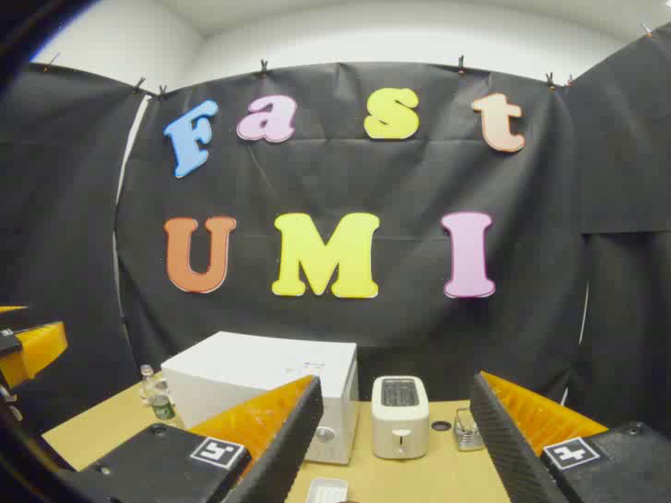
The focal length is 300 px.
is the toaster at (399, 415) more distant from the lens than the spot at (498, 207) No
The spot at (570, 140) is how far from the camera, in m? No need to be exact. The depth of the spot at (570, 140) is 0.77 m.
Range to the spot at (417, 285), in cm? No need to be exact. From the lens, the spot at (417, 285) is about 91 cm away.
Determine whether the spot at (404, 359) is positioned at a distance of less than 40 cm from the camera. No
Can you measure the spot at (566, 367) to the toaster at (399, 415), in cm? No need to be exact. The estimated distance from the toaster at (399, 415) to the spot at (566, 367) is 75 cm.
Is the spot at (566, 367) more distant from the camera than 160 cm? No
